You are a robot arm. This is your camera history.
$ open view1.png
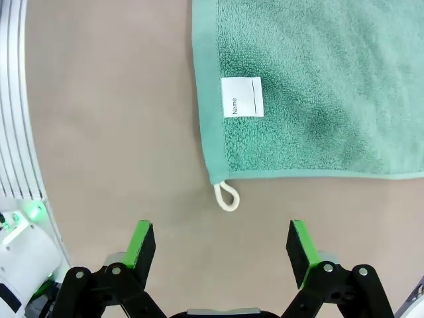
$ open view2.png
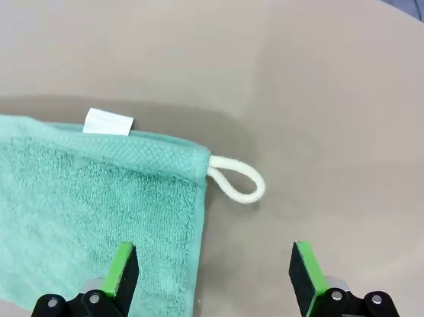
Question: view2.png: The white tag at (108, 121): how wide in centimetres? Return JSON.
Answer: {"value_cm": 1.3}

